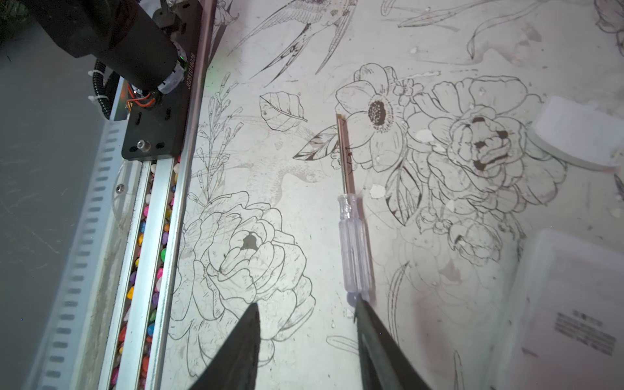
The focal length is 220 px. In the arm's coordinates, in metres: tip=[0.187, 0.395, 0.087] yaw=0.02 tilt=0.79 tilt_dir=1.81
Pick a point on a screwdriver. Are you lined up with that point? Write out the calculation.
Screwdriver: at (354, 245)
Going straight down, the gripper lands at: (326, 292)
Error right in the image ≈ 0.023 m
Error up in the image ≈ 0.032 m
Image right, in the arm's axes = (cos(yaw), sin(yaw)) = (cos(0.02), sin(0.02)) = (1.000, 0.020)
Image up, in the arm's axes = (-sin(yaw), cos(yaw)) = (-0.020, 1.000)
Move = error right × image right + error up × image up = 0.023 × (1.000, 0.020) + 0.032 × (-0.020, 1.000) = (0.022, 0.032) m
Goal = tip + move = (0.187, 0.395) + (0.022, 0.032) = (0.209, 0.427) m
Distance to move = √(0.022² + 0.032²) = 0.039 m
Lined up (within 0.02 m)? 0.039 ≥ 0.02, so no
